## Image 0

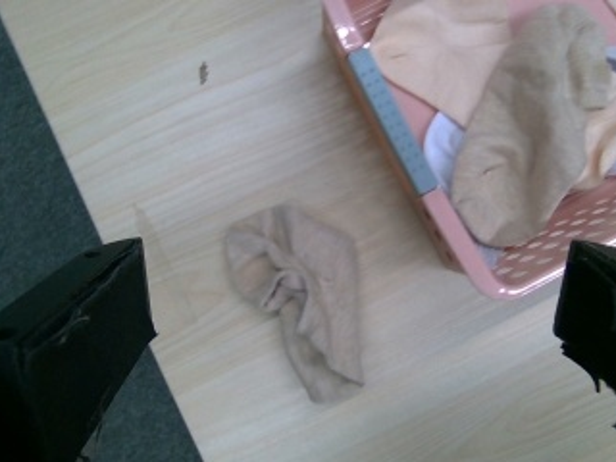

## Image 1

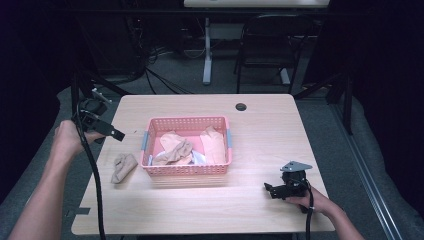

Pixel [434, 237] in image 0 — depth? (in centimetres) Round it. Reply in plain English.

Approximately 28 cm.

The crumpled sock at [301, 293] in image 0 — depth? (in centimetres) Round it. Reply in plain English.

Depth: 28 cm.

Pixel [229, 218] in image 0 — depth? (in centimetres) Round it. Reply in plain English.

Roughly 29 cm.

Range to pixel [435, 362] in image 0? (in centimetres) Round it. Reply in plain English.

It's 29 cm away.

